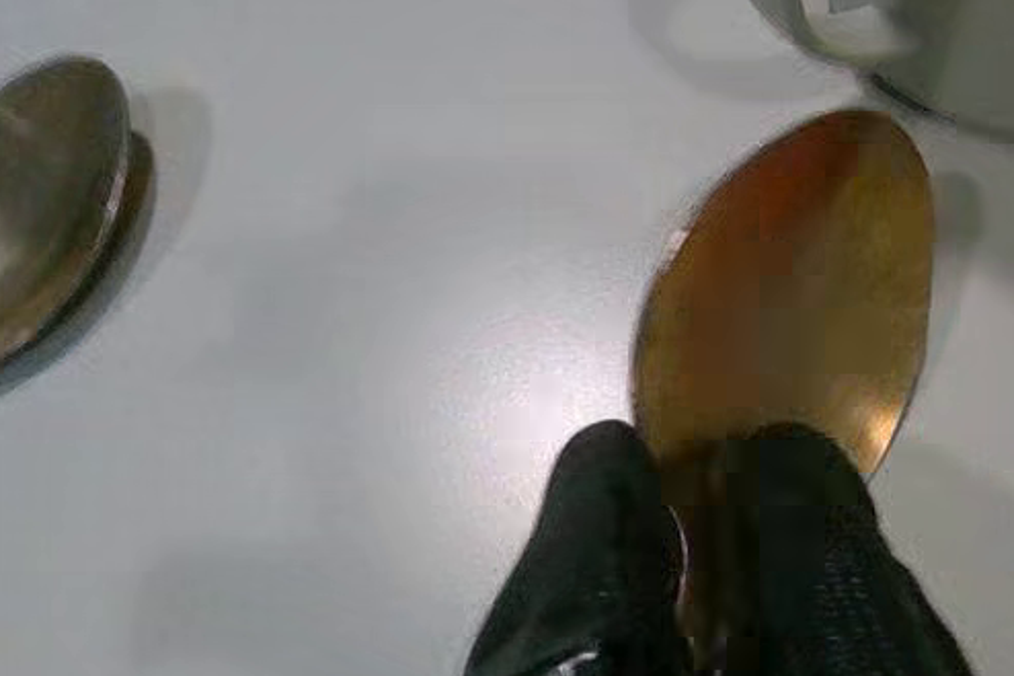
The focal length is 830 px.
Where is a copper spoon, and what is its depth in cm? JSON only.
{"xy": [795, 305], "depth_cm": 11.5}
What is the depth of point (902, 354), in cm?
12.0
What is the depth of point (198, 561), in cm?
11.9
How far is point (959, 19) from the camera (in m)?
0.12
